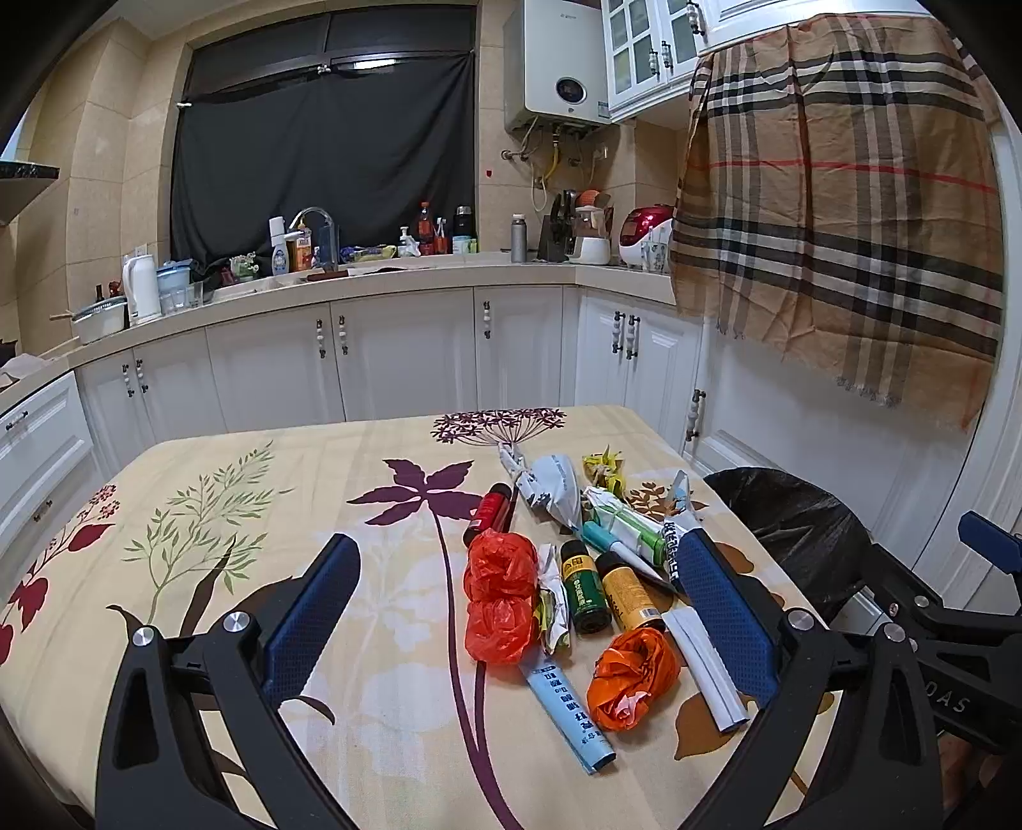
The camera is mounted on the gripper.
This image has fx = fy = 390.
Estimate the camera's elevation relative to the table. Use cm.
21
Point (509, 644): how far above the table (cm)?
3
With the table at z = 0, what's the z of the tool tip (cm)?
12
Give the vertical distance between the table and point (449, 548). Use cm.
0
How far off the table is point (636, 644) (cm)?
3
